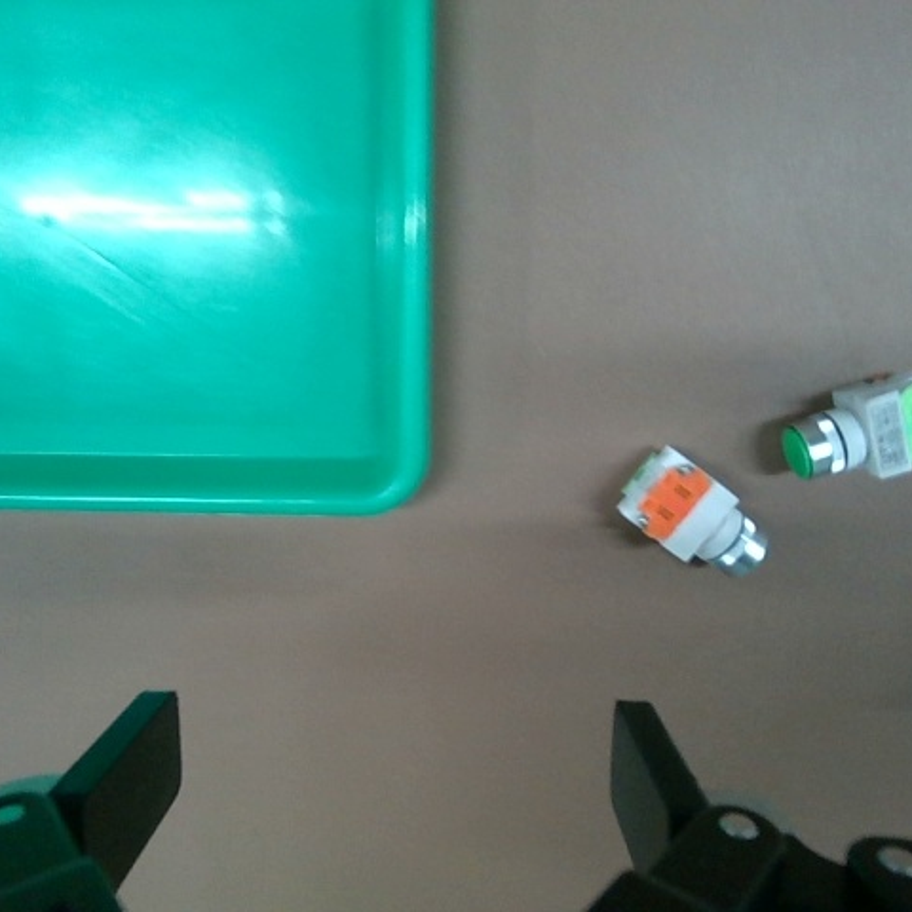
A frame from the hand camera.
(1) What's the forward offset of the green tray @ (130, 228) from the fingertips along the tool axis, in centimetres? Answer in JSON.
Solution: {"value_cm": 17.1}
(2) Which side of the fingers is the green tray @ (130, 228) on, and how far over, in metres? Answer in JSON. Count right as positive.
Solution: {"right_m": -0.128}
